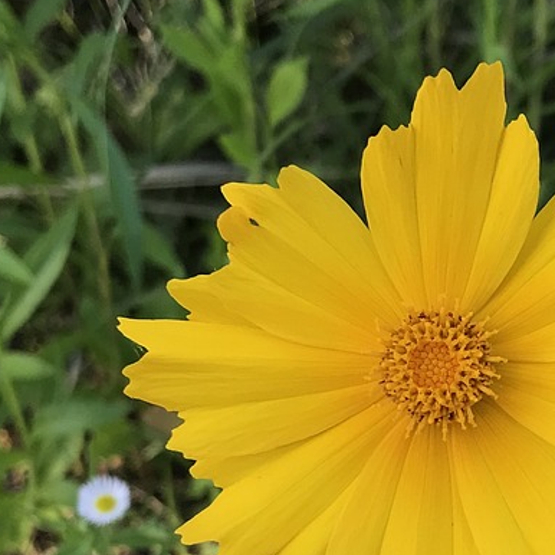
**What's the actual width across the orange flower center @ [437, 367]? Measure in m.**
0.010 m

